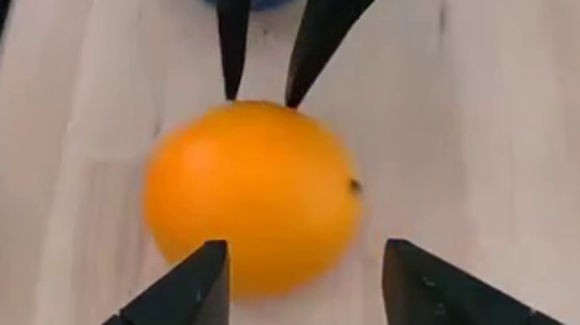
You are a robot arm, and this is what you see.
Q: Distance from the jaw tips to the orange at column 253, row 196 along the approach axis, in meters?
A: 0.077 m
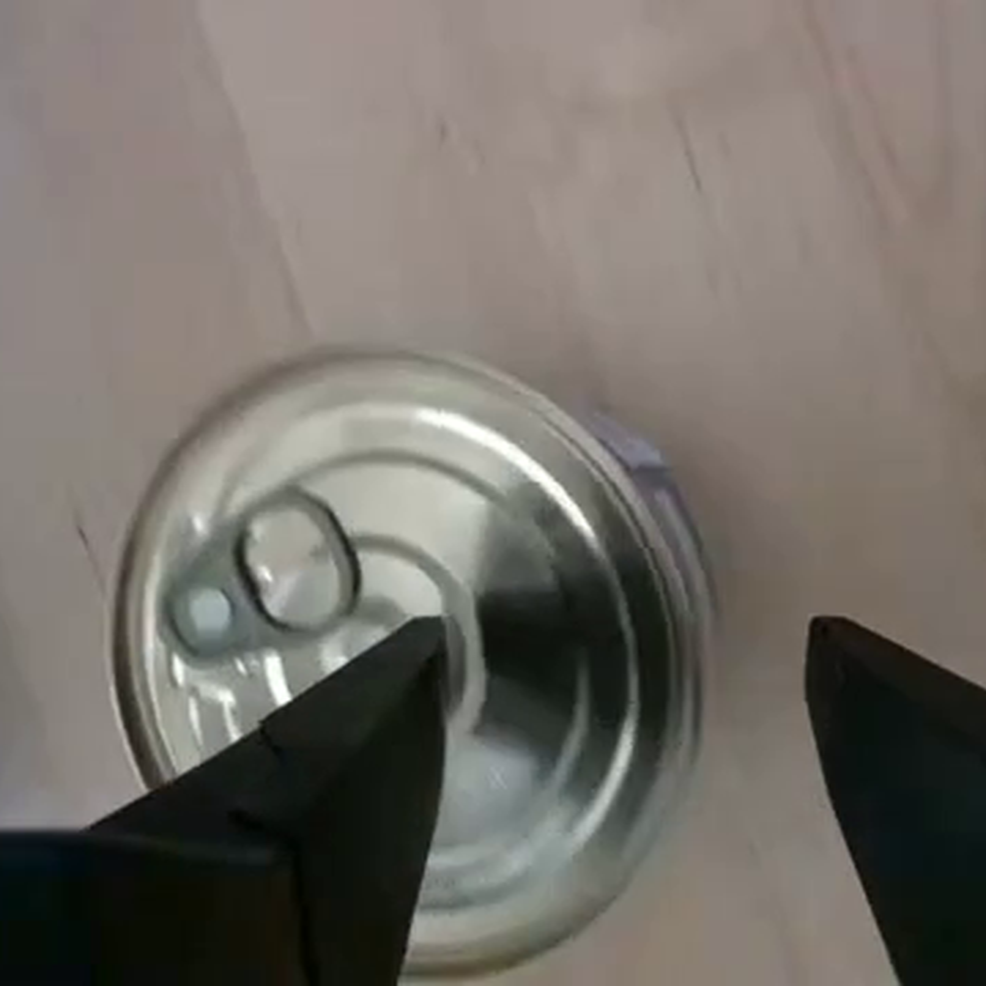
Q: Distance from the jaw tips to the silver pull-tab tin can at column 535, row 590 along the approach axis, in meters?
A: 0.010 m
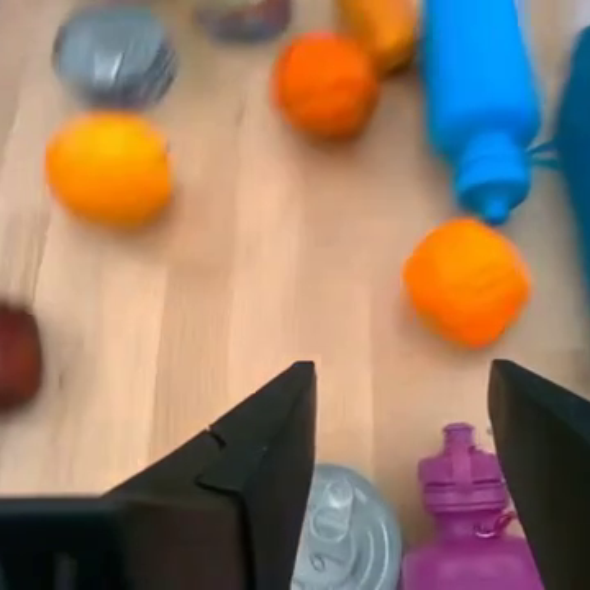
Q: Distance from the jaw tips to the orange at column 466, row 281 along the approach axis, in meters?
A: 0.176 m
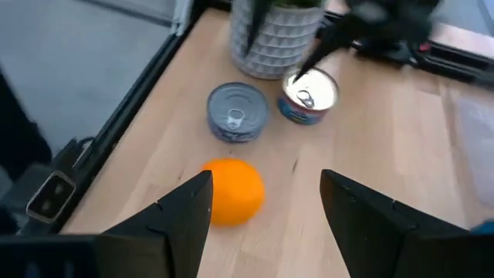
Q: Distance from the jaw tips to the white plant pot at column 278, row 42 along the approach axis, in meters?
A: 0.275 m
